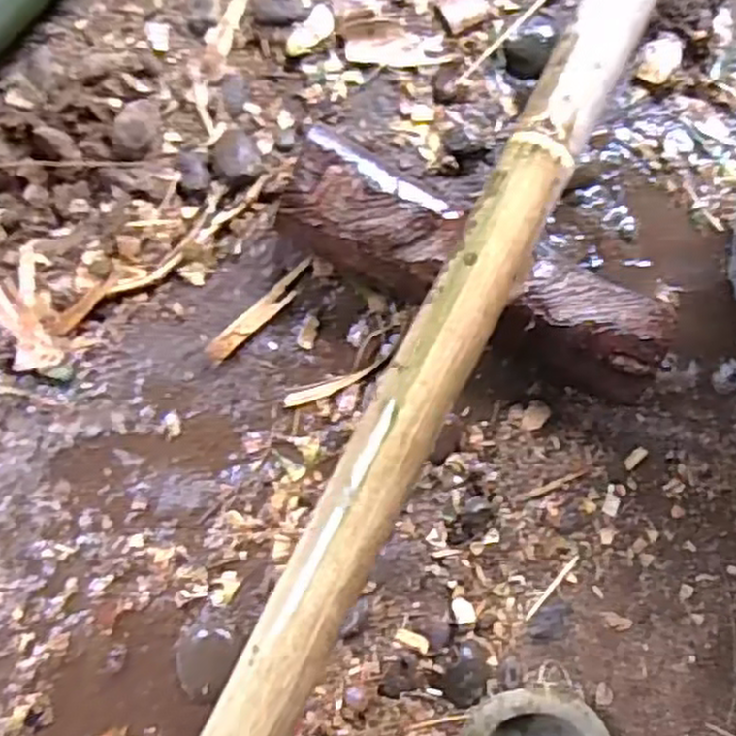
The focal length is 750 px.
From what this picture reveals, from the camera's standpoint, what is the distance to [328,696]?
0.50 m

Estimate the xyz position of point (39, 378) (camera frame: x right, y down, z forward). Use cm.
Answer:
(-21.1, 1.0, 53.4)

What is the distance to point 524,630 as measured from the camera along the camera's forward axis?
510 millimetres

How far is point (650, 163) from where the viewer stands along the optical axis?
1.840ft

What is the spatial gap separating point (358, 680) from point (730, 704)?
282mm

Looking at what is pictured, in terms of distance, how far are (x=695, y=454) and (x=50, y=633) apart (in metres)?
0.46

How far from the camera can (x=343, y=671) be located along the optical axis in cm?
50.3

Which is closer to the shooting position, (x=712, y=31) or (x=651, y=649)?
(x=651, y=649)

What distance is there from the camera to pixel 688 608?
1.707ft

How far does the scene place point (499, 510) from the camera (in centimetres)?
52.6

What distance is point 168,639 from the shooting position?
0.51m

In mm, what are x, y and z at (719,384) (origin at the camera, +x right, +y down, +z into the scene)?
(266, 12, 542)

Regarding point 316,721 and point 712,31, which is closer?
point 316,721

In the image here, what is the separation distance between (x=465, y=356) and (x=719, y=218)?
263mm

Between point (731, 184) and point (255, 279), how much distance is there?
1.191 feet

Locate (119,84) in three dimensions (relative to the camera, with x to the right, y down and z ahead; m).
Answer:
(-0.156, -0.180, 0.541)

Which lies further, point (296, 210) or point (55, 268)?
point (55, 268)

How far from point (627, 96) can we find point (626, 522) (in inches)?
12.53

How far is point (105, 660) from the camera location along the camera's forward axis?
1.652 feet

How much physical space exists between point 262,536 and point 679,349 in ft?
1.09

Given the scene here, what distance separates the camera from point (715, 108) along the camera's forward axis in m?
0.57
